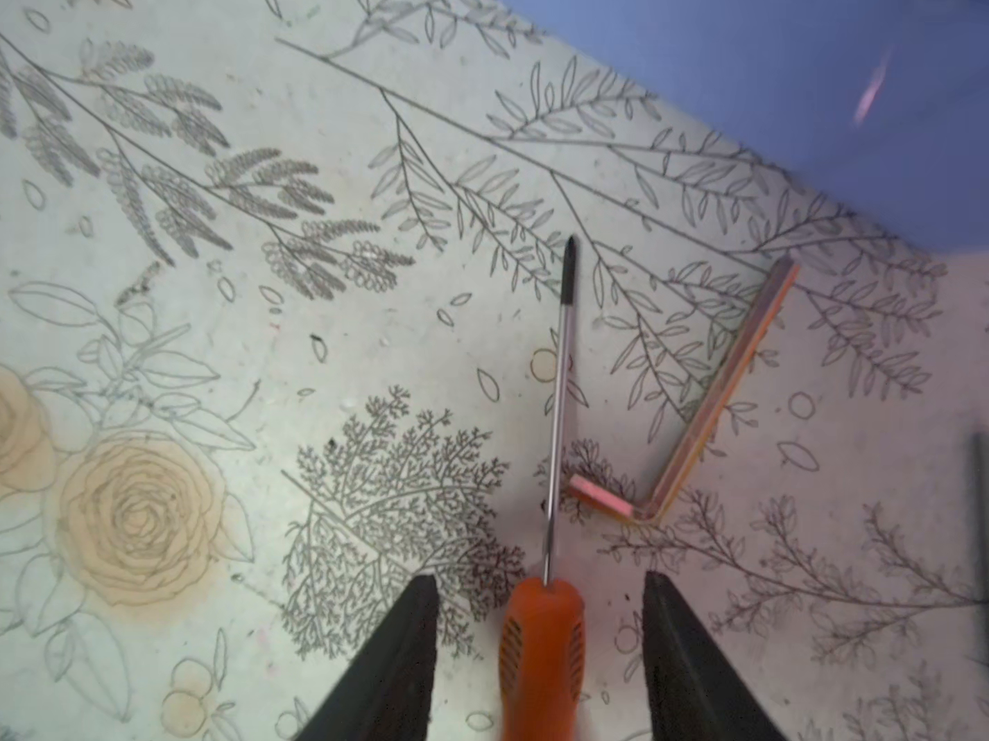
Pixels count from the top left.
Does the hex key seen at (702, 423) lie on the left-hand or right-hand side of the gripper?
right
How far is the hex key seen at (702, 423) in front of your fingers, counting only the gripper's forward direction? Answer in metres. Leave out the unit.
0.025
